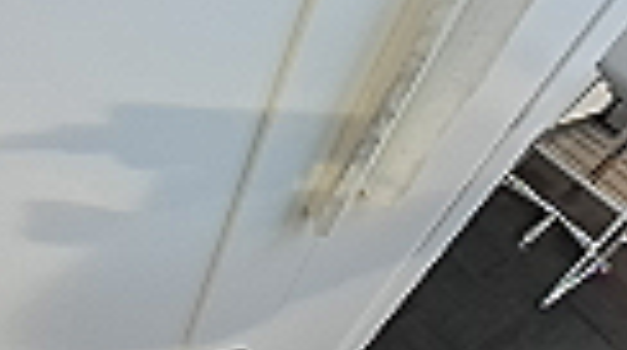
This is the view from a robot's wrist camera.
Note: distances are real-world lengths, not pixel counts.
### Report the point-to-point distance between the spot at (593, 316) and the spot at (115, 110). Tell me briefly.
Best guess: 78.8 in.

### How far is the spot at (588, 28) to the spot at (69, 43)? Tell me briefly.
Looks like 20.2 in.

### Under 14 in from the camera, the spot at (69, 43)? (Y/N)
Y

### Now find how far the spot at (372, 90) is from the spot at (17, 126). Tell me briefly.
The distance is about 7.9 in.

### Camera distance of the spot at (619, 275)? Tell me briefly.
79.5 in from the camera.

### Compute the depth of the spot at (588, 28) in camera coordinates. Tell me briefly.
Roughly 19.5 in.

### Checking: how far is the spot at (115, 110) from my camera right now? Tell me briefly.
It's about 8.3 in away.

